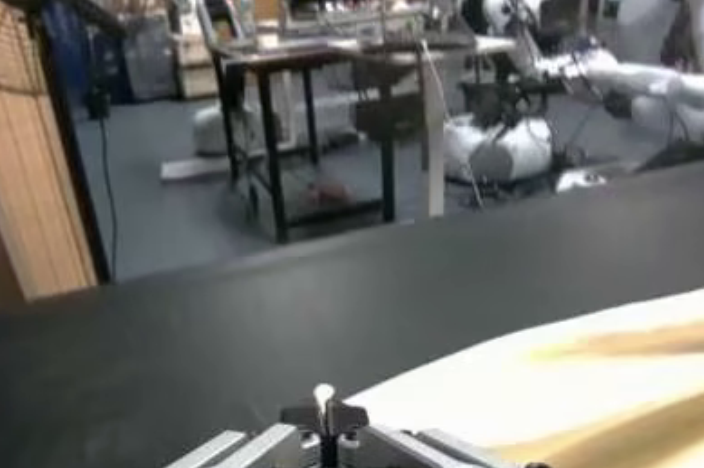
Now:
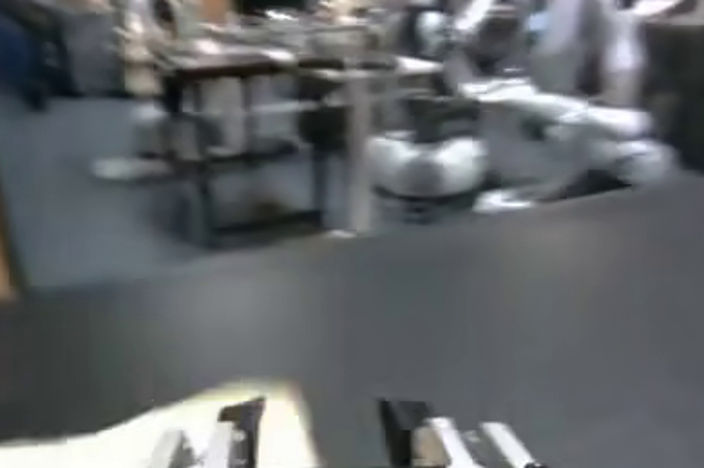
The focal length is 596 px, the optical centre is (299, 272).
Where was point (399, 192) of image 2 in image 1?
[471, 177]
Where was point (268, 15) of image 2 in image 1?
[323, 7]
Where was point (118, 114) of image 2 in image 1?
[175, 117]
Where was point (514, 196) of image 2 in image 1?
[593, 174]
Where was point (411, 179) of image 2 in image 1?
[483, 164]
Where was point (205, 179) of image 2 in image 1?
[273, 173]
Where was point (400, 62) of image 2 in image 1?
[476, 40]
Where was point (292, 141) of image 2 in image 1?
[352, 133]
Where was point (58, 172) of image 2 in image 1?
[125, 175]
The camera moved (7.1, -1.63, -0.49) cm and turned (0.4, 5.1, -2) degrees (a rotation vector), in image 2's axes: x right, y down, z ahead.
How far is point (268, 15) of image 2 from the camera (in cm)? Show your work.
Match in image 1: (323, 7)
Lens distortion: small
Corrected for the turn = (323, 7) rotated by (-0.4, -5.1, 2) degrees = (279, 12)
Disparity in x = 279 - 268 = 11 px
Pixels from centre = 279 - 299 = -20 px
Depth = (focal length * move right - pixels from centre * move ahead) / disparity = (596 * 7.1 - (-20) * (-0.49)) / 11 = (4231.6 - 9.8) / 11 = 4221.8 / 11 = 383.8 cm
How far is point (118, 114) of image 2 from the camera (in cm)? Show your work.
Match in image 1: (175, 117)
Lens distortion: small
Corrected for the turn = (175, 117) rotated by (-0.4, -5.1, 2) degrees = (124, 113)
Disparity in x = 124 - 118 = 6 px, too small to triangulate
Depth ~ 507.2 cm
